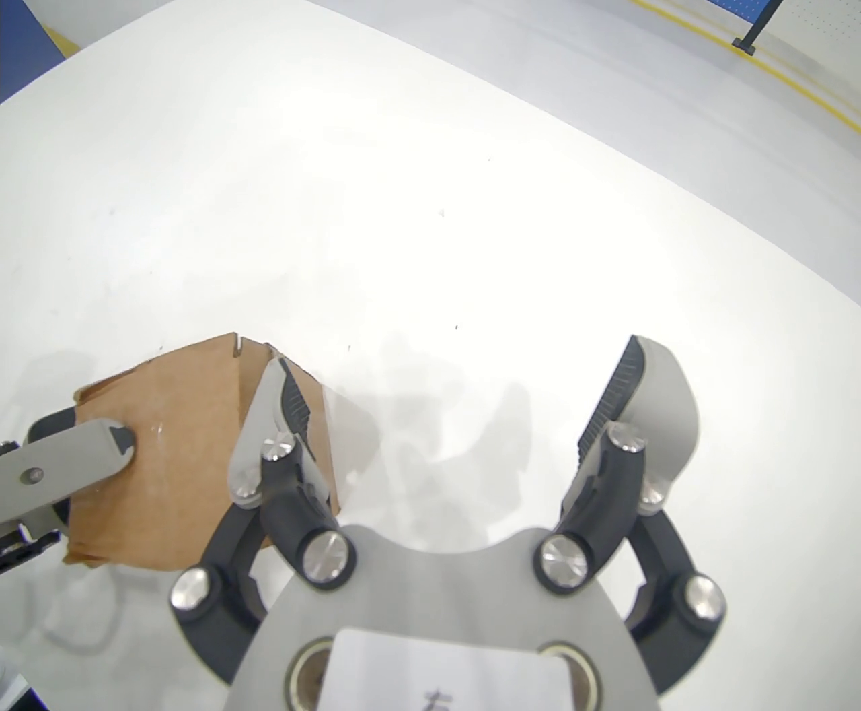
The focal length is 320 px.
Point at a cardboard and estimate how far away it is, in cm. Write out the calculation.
Pixel: (186, 400)
Edges: (165, 569), (179, 349)
Span in pixels = √((179 - 165)² + (569 - 349)²) = 220 px
Actual span ≈ 8.4 cm
Distance = focal length · actual span / span in pixels = 320 · 8.4 / 220 = 12.2 cm
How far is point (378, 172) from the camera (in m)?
0.29
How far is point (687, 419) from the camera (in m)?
0.07
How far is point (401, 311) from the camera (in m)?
0.24
